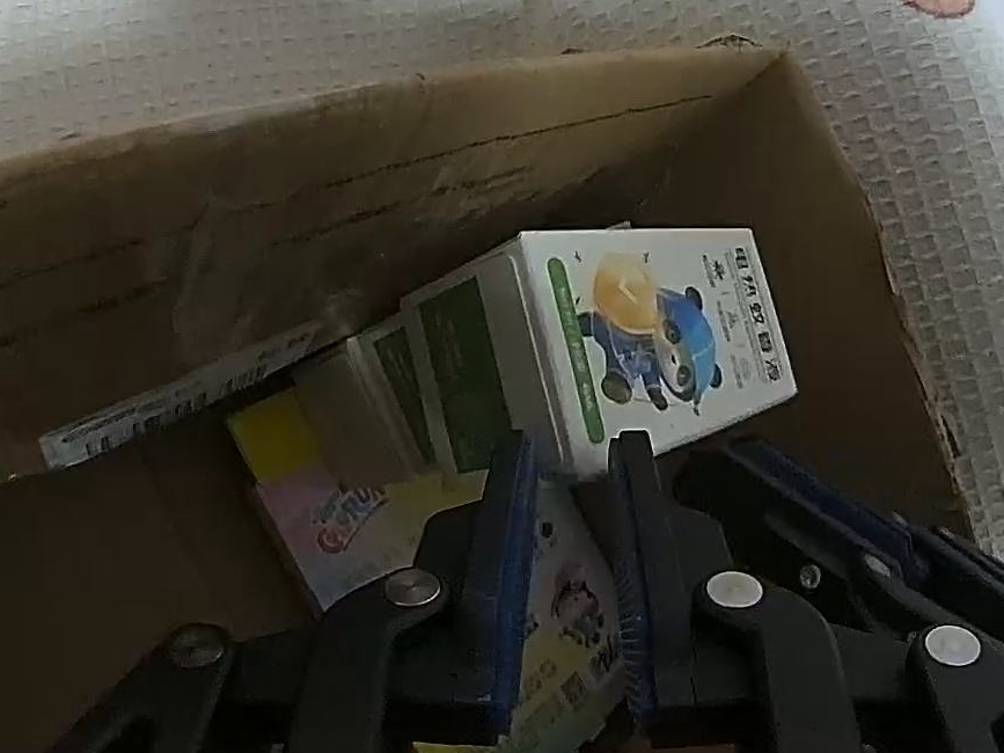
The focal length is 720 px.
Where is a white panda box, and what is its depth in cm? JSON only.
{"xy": [568, 337], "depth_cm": 13.3}
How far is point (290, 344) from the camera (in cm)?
16.7
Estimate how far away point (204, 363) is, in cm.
14.0
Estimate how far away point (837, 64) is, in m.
0.22
